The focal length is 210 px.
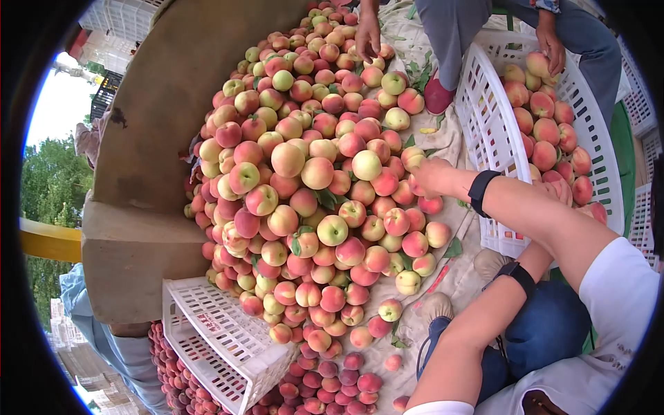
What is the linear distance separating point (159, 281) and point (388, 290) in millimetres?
822

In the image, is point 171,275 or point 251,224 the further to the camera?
point 171,275

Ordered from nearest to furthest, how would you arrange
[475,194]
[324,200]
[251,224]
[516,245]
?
1. [475,194]
2. [516,245]
3. [251,224]
4. [324,200]

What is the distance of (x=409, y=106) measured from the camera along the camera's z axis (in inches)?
22.39

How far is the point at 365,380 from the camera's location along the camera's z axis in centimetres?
52.7

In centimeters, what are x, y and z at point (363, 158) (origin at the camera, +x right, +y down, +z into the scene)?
(4.4, -11.3, 48.8)

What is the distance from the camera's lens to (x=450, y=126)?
0.55 meters

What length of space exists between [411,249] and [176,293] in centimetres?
79.0

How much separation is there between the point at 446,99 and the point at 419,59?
0.22m

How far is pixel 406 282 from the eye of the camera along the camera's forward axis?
1.716 ft

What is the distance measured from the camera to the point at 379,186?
1.729 ft

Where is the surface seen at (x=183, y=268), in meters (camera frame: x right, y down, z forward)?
(-0.610, 0.233, 0.612)

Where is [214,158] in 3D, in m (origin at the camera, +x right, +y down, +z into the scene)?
(-0.337, -0.127, 0.466)

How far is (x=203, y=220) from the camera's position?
68.9 cm

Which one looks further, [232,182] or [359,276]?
[359,276]

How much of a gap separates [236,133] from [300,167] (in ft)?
0.62

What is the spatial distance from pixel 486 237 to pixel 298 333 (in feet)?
2.21

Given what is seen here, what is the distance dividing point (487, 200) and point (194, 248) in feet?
2.94

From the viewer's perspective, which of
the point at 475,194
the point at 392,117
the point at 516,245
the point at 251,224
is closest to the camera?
the point at 475,194

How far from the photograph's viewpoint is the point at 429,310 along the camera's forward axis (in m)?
0.52

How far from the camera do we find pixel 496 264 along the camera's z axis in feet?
1.53

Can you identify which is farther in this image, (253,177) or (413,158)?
(413,158)

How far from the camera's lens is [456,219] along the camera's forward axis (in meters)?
0.55
